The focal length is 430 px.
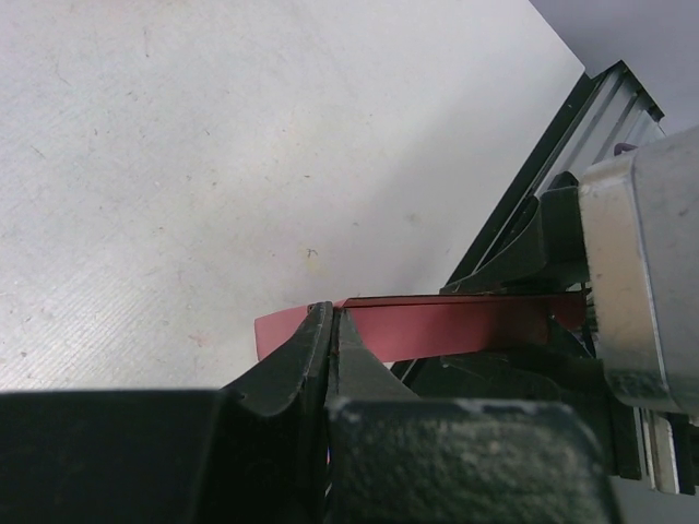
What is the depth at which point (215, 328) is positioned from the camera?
28.5cm

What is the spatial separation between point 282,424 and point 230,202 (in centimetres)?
27.5

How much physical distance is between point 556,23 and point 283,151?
0.45 m

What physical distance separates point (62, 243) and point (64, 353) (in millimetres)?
66

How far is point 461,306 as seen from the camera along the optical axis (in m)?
0.18

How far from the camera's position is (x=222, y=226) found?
0.982 ft

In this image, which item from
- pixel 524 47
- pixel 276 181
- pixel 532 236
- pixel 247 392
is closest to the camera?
pixel 247 392

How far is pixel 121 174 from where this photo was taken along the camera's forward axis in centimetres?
28.0

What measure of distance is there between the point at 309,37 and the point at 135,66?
0.14 m

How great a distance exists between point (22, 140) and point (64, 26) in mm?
86

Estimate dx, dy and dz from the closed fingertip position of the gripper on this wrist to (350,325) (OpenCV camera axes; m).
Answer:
(0.006, -0.001, -0.029)

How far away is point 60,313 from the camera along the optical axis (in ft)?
0.82

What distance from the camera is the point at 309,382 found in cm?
8.2

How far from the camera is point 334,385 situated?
81 millimetres

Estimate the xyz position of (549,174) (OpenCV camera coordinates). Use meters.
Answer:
(0.213, -0.097, 0.448)

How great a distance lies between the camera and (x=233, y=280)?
11.63 inches

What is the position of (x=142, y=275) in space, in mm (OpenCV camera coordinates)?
(-131, 6, 273)

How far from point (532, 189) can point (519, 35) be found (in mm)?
180

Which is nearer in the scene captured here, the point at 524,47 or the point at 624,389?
the point at 624,389

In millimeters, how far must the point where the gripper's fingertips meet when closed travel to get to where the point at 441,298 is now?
52

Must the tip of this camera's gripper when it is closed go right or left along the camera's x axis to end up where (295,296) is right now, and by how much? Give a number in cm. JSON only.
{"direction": "left", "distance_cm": 3.2}

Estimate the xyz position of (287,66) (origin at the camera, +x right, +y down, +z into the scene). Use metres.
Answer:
(-0.048, -0.162, 0.345)

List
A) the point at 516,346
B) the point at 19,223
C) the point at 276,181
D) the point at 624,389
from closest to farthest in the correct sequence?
the point at 624,389 < the point at 516,346 < the point at 19,223 < the point at 276,181

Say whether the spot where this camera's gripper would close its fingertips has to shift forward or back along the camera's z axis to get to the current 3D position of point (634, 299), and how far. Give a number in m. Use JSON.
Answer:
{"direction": "back", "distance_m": 0.041}

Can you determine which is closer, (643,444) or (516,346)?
(643,444)

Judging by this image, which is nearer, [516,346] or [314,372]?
[314,372]

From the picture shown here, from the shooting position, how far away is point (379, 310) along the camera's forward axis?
163 mm
